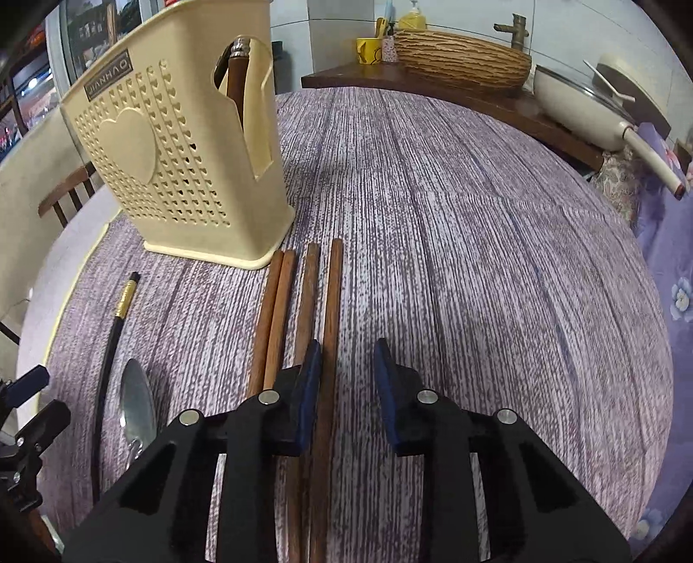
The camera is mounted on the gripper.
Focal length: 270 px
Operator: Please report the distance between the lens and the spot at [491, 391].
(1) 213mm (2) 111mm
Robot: (2)
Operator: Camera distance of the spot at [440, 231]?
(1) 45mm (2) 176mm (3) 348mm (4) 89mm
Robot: (2)
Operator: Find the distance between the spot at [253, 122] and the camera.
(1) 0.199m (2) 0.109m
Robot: (2)
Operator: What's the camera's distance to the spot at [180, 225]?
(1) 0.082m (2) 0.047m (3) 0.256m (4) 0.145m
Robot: (4)
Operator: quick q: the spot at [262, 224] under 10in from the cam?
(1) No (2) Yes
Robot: (2)
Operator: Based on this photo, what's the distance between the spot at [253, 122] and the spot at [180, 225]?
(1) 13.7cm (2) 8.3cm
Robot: (2)
